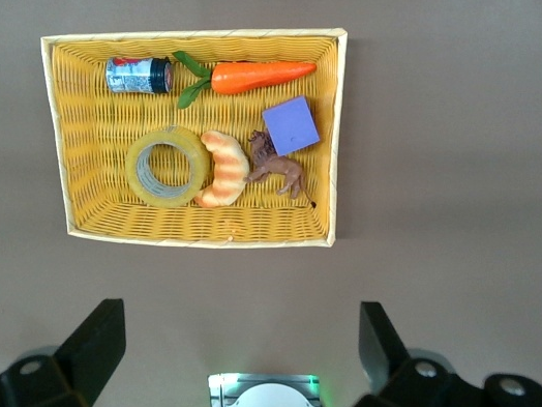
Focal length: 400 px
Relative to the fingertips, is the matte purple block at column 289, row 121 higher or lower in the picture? higher
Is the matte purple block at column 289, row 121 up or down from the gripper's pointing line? up
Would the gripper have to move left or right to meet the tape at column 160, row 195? left
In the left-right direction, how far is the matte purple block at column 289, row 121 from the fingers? 3.6 cm right
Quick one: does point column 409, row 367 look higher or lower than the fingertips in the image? lower
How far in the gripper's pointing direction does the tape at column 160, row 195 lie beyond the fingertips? 41.6 cm
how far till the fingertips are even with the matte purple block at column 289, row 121 37.1 cm
